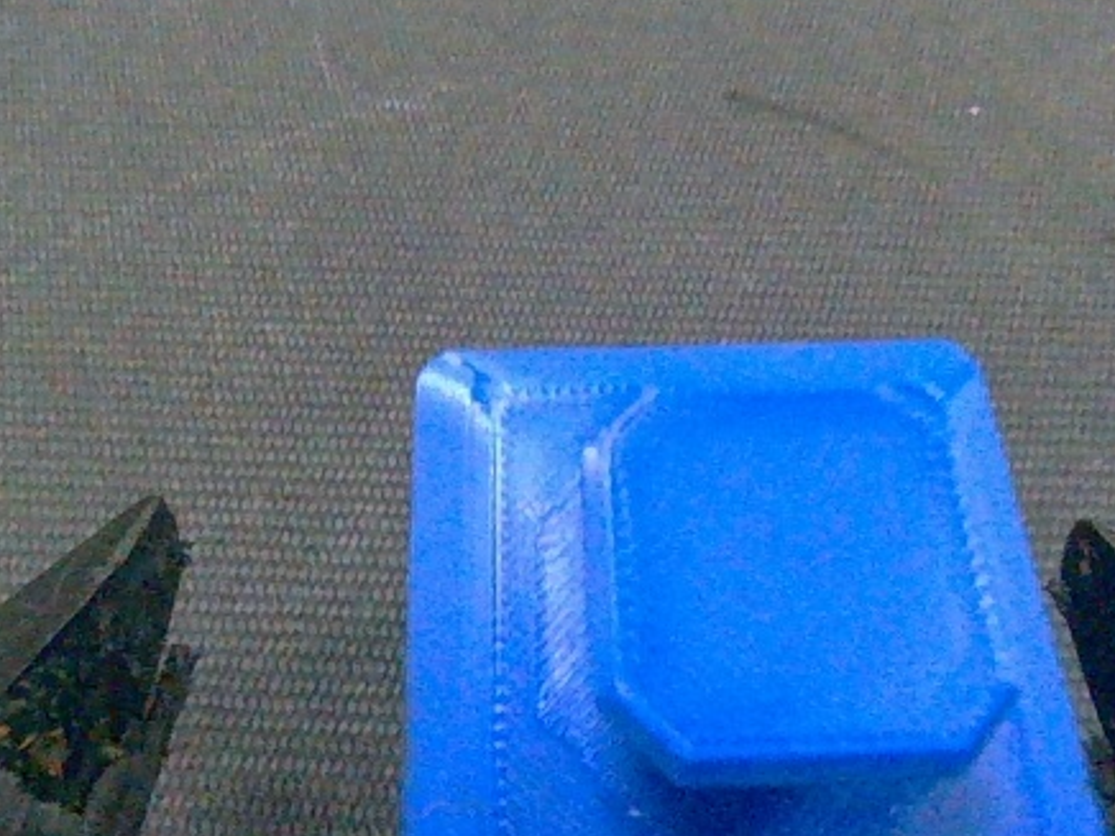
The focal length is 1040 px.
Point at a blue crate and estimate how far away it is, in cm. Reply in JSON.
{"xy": [732, 653], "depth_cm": 6.0}
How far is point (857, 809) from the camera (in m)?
0.062
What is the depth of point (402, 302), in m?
0.161
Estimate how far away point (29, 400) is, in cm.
15.4
